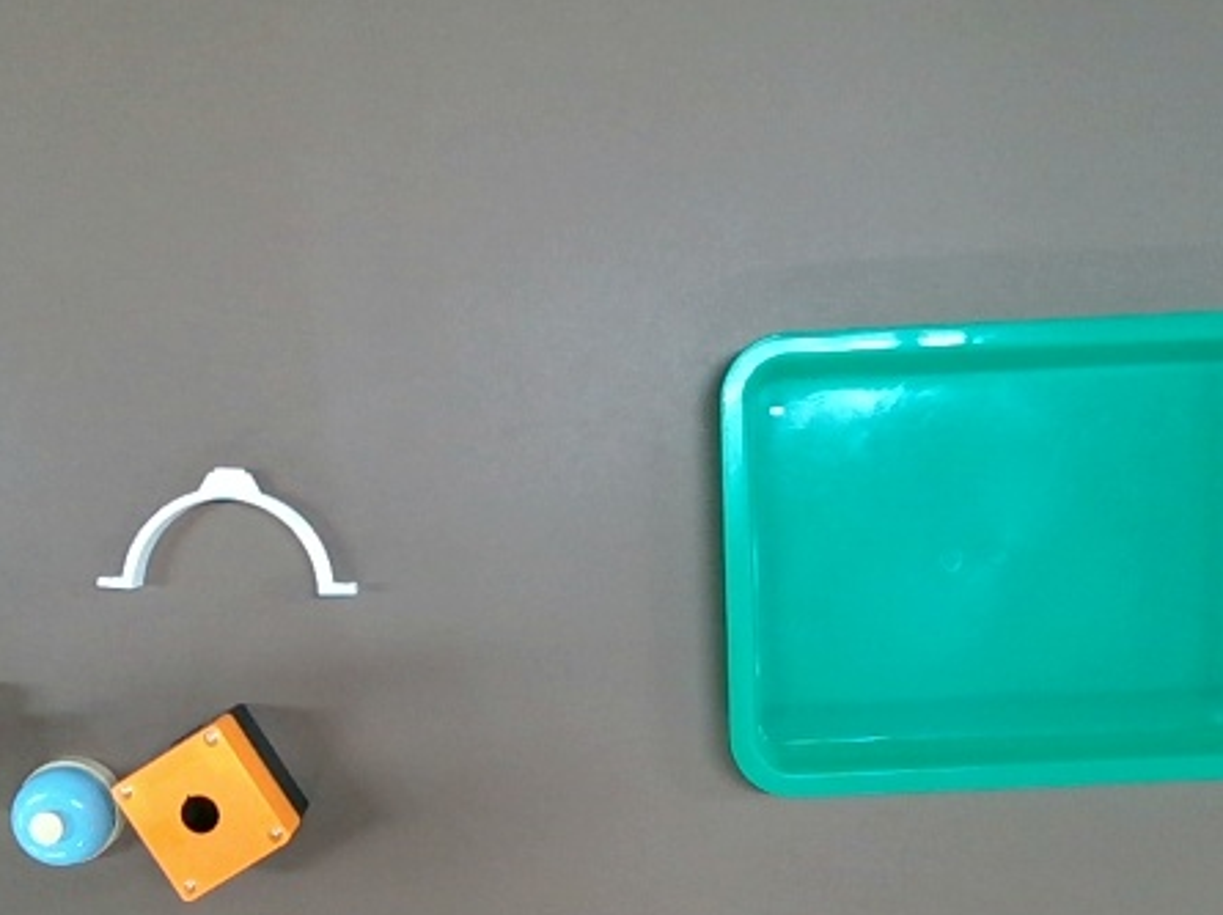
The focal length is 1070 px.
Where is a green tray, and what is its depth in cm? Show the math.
Pixel: (1023, 545)
Endpoints: (1016, 324), (1036, 785)
Apparent size = sqrt((1036 - 1016)^2 + (785 - 324)^2) = 461 px
Physical size ≈ 26.1 cm
Distance from the camera = focal length * physical size / apparent size = 1070 * 26.1 / 461 = 60.6 cm
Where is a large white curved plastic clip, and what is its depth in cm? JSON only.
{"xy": [223, 484], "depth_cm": 61.7}
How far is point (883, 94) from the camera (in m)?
0.60
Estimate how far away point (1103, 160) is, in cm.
59.7
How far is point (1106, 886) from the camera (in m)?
0.64
